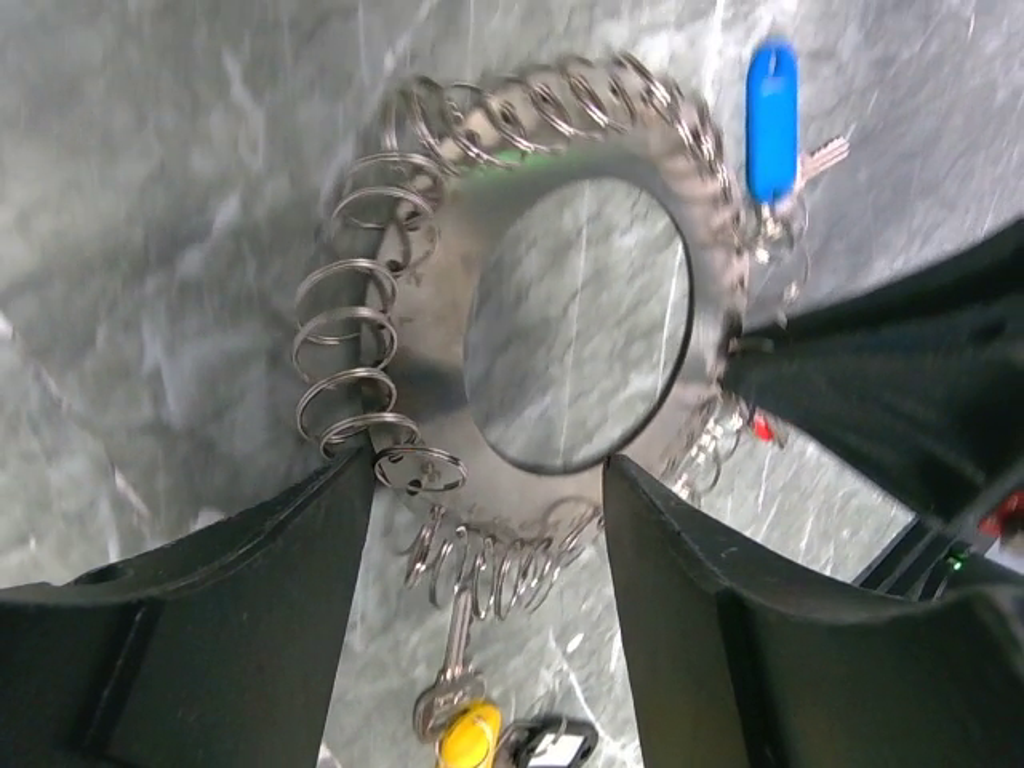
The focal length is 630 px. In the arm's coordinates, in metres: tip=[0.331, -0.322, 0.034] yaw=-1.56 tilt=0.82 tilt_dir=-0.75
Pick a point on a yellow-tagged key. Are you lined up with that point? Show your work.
Yellow-tagged key: pixel (468, 744)
Going straight down, the gripper lands at: (446, 437)
Gap right in the picture ≈ 0.004 m
Gap up in the picture ≈ -0.109 m
Picture right, in the arm's axes = (cos(yaw), sin(yaw)) = (cos(-1.56), sin(-1.56)) = (0.011, -1.000)
Picture up, in the arm's axes = (-sin(yaw), cos(yaw)) = (1.000, 0.011)
Move = gap right × picture right + gap up × picture up = 0.004 × (0.011, -1.000) + (-0.109) × (1.000, 0.011) = (-0.109, -0.005) m
Target = tip + move = (0.331, -0.322) + (-0.109, -0.005) = (0.222, -0.327) m
Distance to move = √((-0.109)² + (-0.005)²) = 0.109 m
Lined up (within 0.02 m)? 0.109 ≥ 0.02, so no
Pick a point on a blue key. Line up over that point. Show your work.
Blue key: pixel (773, 79)
Going straight down, the gripper lands at: (446, 437)
Gap right in the picture ≈ 0.112 m
Gap up in the picture ≈ 0.094 m
Picture right, in the arm's axes = (cos(yaw), sin(yaw)) = (cos(-1.56), sin(-1.56)) = (0.011, -1.000)
Picture up, in the arm's axes = (-sin(yaw), cos(yaw)) = (1.000, 0.011)
Move = gap right × picture right + gap up × picture up = 0.112 × (0.011, -1.000) + 0.094 × (1.000, 0.011) = (0.095, -0.111) m
Target = tip + move = (0.331, -0.322) + (0.095, -0.111) = (0.426, -0.433) m
Distance to move = √(0.095² + (-0.111)²) = 0.146 m
Already lined up (within 0.02 m)? 0.146 ≥ 0.02, so no
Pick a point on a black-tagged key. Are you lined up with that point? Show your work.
Black-tagged key: pixel (560, 743)
Going straight down, the gripper lands at: (446, 437)
Gap right in the picture ≈ 0.047 m
Gap up in the picture ≈ -0.138 m
Picture right, in the arm's axes = (cos(yaw), sin(yaw)) = (cos(-1.56), sin(-1.56)) = (0.011, -1.000)
Picture up, in the arm's axes = (-sin(yaw), cos(yaw)) = (1.000, 0.011)
Move = gap right × picture right + gap up × picture up = 0.047 × (0.011, -1.000) + (-0.138) × (1.000, 0.011) = (-0.137, -0.049) m
Target = tip + move = (0.331, -0.322) + (-0.137, -0.049) = (0.194, -0.371) m
Distance to move = √((-0.137)² + (-0.049)²) = 0.145 m
Lined up (within 0.02 m)? 0.145 ≥ 0.02, so no
